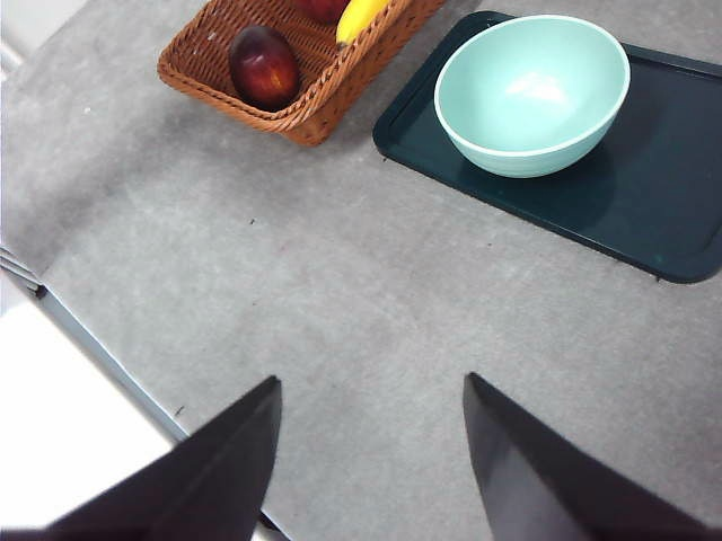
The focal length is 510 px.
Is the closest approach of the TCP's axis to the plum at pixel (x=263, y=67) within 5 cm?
no
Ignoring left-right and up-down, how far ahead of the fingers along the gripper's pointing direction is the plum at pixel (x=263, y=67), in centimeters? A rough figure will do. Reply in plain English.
35 cm in the pointing direction.
